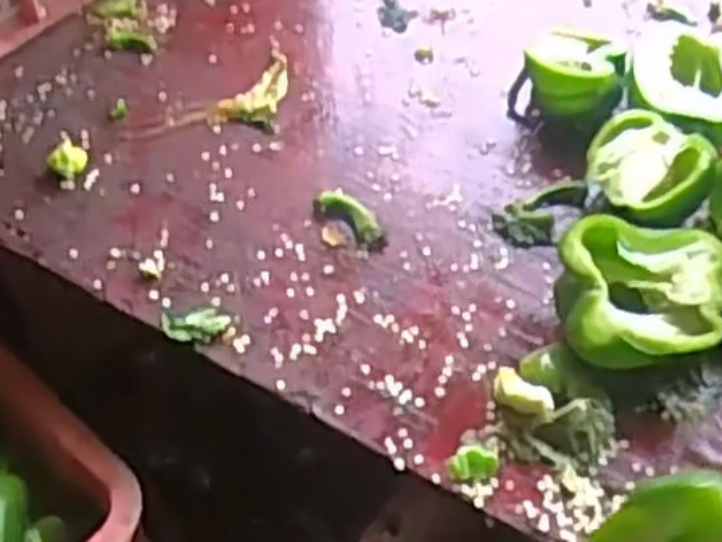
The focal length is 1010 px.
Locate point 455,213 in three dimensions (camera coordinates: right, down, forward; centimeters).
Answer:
(5.4, -3.3, 58.0)

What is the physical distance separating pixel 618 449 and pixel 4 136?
1.353 ft

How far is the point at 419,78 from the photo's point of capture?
658 millimetres

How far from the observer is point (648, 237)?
494 mm

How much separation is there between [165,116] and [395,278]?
7.61 inches

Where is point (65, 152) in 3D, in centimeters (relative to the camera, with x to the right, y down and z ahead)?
(-17.5, -7.0, 60.2)

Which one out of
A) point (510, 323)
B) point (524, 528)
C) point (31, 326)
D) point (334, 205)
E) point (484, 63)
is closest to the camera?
point (524, 528)

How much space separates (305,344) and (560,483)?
14.8cm

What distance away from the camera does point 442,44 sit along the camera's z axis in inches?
26.69

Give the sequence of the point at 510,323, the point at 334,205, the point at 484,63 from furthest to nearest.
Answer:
1. the point at 484,63
2. the point at 334,205
3. the point at 510,323

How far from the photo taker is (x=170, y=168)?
0.610 metres

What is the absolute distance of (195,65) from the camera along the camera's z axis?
2.190 ft

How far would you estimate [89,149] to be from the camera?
2.024 feet

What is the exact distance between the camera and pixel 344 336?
0.530 metres

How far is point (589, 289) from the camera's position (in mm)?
494

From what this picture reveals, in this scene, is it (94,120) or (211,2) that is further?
(211,2)

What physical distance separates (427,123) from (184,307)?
7.74 inches

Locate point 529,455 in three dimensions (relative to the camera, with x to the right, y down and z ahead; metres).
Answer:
(0.081, 0.088, 0.480)

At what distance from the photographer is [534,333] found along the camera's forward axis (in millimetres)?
521

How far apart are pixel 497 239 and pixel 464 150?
0.247ft

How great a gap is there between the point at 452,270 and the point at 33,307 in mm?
396

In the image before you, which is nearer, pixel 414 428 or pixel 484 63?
pixel 414 428

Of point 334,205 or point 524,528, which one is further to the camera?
point 334,205
